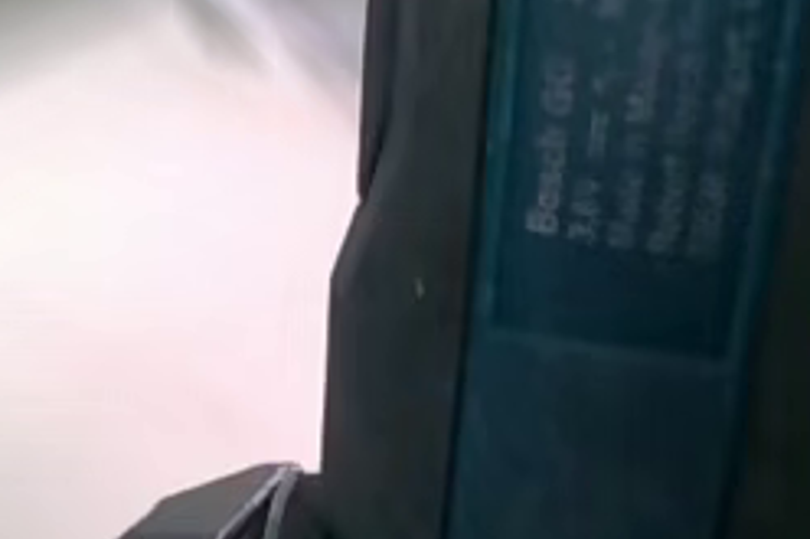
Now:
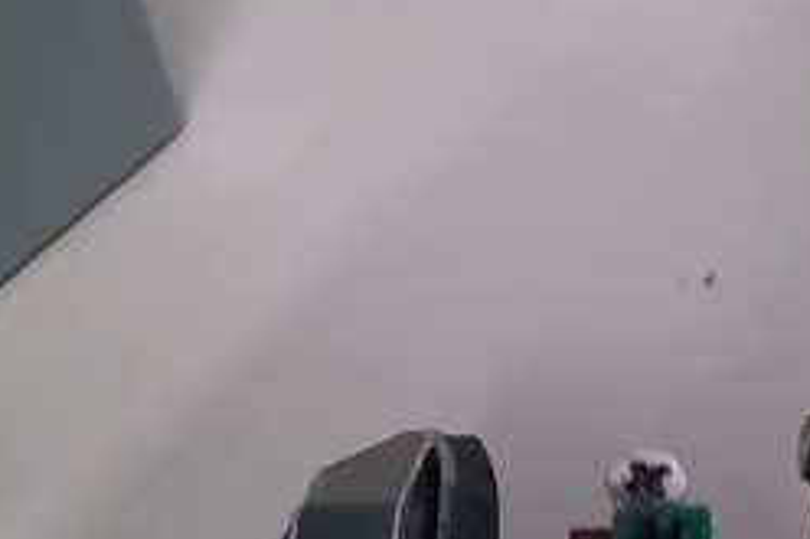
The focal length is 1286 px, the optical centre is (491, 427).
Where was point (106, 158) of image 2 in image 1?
out of view
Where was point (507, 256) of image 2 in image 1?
out of view
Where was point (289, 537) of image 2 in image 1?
on the gripper
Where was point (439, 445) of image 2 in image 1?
on the gripper
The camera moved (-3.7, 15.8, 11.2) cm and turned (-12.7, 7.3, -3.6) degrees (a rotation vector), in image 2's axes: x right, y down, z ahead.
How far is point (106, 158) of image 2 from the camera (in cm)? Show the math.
In image 1: out of view, so can't triangulate
Depth ~ 15.1 cm
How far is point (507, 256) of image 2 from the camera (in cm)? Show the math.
In image 1: out of view, so can't triangulate
Depth ~ 13.8 cm
